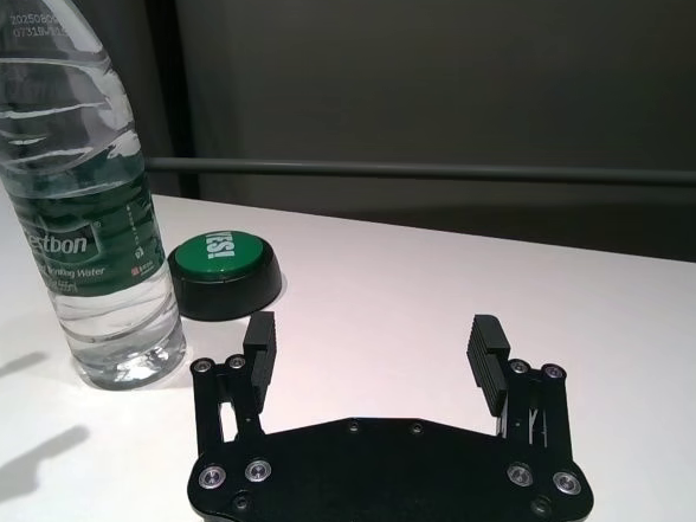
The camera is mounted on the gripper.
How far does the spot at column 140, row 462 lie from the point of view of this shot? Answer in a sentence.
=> The camera is separated from the spot at column 140, row 462 by 226 mm.
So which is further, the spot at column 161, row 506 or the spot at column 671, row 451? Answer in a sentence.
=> Between the spot at column 671, row 451 and the spot at column 161, row 506, the one that lies farther from the camera is the spot at column 671, row 451.
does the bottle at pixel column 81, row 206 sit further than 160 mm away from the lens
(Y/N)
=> Y
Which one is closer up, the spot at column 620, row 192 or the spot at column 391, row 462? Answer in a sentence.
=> Looking at the spot at column 620, row 192 and the spot at column 391, row 462, the camera sits closer to the spot at column 391, row 462.
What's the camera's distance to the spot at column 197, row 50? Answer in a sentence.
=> The spot at column 197, row 50 lies at roughly 872 mm from the camera.
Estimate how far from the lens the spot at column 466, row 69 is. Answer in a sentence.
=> In camera coordinates, the spot at column 466, row 69 has a depth of 816 mm.
